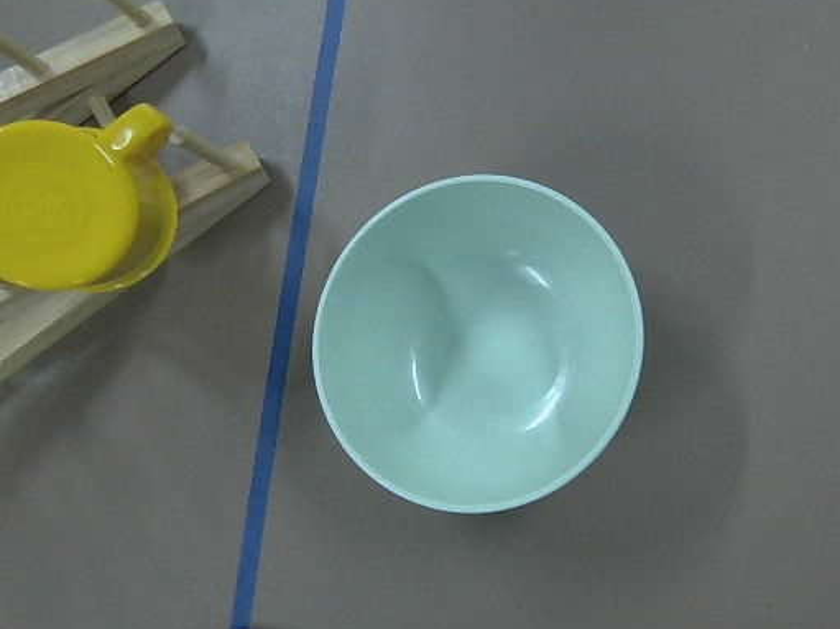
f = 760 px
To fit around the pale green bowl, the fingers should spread 13 cm.
